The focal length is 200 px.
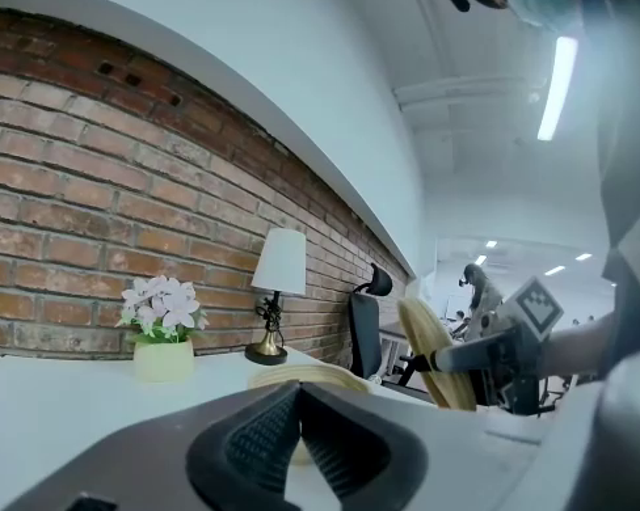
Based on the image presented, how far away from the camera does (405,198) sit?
178.6 centimetres

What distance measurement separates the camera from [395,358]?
245.2cm

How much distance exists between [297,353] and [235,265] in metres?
0.37

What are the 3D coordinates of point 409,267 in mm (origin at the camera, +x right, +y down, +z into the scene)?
(1056, 128, 2272)

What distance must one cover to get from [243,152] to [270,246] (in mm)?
307

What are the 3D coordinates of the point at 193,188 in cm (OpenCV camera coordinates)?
(-30.8, -17.9, 43.1)

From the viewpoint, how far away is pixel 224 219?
20.03 inches

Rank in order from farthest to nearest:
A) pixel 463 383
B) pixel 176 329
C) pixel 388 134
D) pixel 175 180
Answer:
pixel 388 134
pixel 175 180
pixel 176 329
pixel 463 383

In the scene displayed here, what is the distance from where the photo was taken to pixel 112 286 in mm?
273

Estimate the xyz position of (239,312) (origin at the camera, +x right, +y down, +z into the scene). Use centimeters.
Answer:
(-24.3, 17.0, 54.9)

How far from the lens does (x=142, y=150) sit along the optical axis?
321 millimetres

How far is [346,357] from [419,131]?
2803 mm

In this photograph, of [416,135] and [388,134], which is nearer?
[388,134]

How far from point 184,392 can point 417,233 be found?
108.82 inches

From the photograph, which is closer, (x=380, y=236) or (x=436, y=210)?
(x=380, y=236)

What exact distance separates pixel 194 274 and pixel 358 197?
76.4 centimetres

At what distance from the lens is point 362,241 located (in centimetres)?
132.1

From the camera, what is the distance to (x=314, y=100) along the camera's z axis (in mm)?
603

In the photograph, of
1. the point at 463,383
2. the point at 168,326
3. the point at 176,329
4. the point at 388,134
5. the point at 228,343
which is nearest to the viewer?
the point at 463,383

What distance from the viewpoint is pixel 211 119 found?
0.46m

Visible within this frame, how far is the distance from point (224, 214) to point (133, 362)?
438 mm

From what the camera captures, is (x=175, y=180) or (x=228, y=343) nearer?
(x=175, y=180)

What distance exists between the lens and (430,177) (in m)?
3.09
